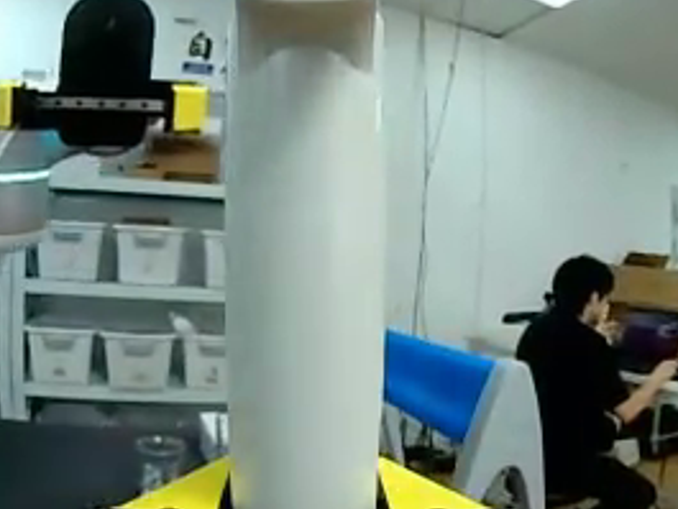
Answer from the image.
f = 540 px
Of the point at x=98, y=395 and the pipette near x=310, y=313, the one in front from the camera's view is the pipette near x=310, y=313.
The point at x=425, y=47 has a depth from the camera of 3.06 metres.
The distance from the camera to the point at x=446, y=297 is 3.08 metres.
The range from the camera to the point at x=428, y=221 is 3.05 metres.
The point at x=441, y=182 sits 3.08 metres from the camera.
The point at x=405, y=264 has a depth from the camera of 2.96 metres.
The point at x=487, y=34 appears at a camera distance of 3.23 metres.
